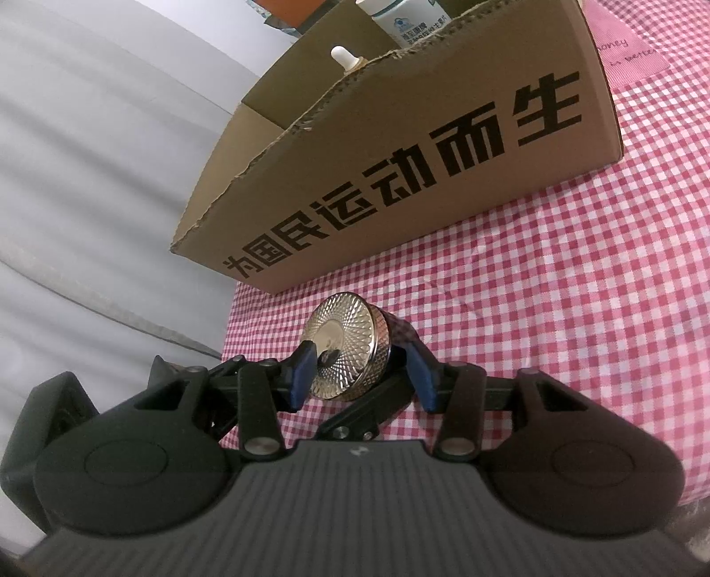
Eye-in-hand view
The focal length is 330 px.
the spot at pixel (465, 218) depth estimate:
0.19 m
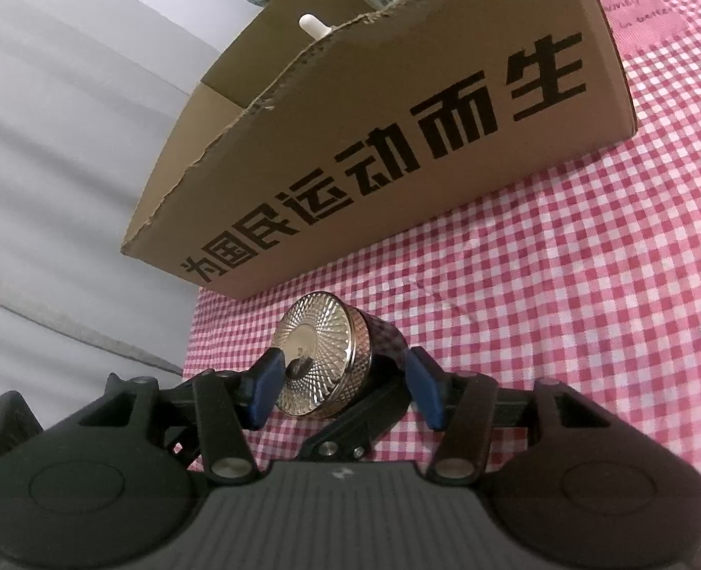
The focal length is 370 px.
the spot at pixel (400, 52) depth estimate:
0.11 m
